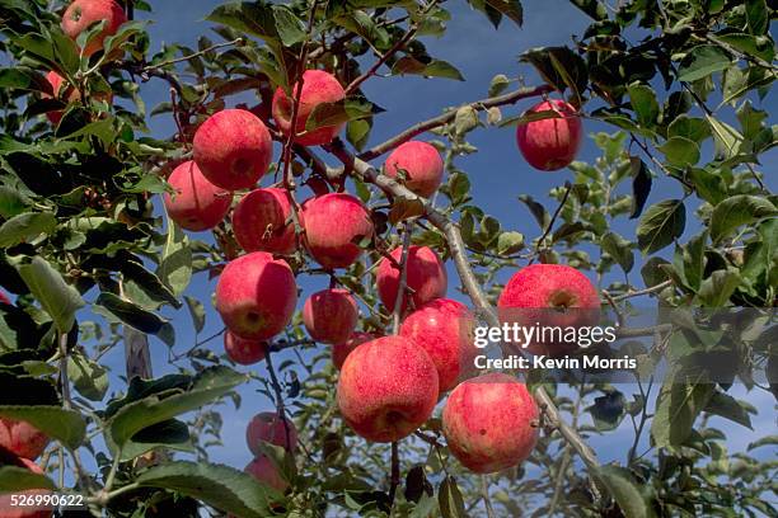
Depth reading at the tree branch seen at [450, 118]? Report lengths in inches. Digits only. 38.3
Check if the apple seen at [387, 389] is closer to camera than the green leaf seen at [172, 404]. Nope.
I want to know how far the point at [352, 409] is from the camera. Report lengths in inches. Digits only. 31.1
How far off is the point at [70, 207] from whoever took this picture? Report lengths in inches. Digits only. 30.8
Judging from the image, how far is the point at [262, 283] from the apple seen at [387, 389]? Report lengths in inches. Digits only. 6.6
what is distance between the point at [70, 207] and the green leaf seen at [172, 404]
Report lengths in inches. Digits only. 9.5
